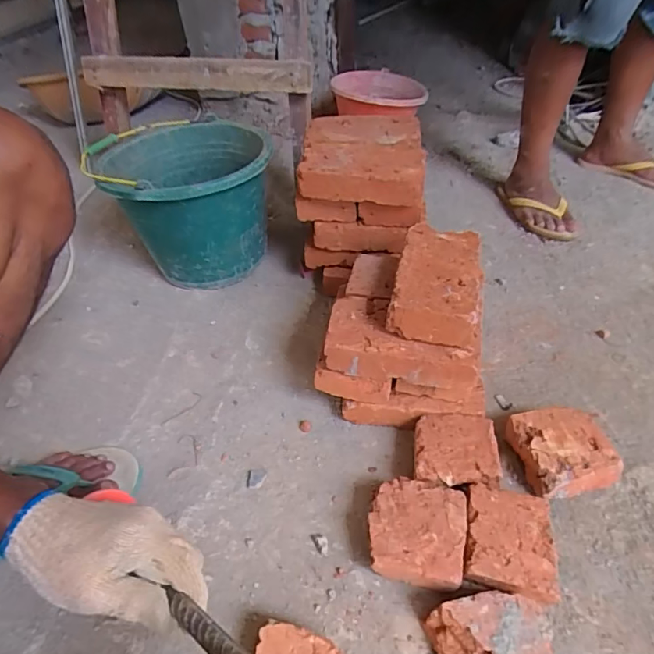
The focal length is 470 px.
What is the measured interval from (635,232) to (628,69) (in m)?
0.308

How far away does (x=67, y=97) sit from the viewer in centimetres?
120.3

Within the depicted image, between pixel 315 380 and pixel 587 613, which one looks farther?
pixel 315 380

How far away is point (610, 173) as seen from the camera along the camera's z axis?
1.048 metres

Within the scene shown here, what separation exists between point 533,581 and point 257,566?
0.297m

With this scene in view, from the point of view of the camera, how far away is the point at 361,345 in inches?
22.69

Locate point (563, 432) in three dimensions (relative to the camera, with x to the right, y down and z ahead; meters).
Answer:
(0.292, 0.131, 0.582)

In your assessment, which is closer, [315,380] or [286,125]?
[315,380]

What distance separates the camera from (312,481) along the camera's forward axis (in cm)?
61.3

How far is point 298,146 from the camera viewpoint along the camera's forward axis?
3.255 feet

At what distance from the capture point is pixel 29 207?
40.5 centimetres

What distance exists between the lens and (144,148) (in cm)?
90.1

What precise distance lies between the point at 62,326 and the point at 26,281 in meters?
0.429

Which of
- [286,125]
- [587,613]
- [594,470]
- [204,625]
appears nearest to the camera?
[204,625]

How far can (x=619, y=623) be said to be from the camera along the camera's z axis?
48.6cm

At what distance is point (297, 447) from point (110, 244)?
63.1 centimetres

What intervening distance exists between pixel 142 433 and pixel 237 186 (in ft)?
1.298

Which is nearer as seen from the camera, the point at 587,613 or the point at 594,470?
the point at 587,613

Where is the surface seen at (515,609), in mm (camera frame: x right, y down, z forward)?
(183, 274, 457)

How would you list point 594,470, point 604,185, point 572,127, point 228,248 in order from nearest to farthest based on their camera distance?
point 594,470 < point 228,248 < point 604,185 < point 572,127

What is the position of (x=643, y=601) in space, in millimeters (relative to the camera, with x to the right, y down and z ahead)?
(336, 291, 499)

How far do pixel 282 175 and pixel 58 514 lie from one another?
0.964 meters

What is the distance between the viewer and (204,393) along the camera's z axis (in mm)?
708
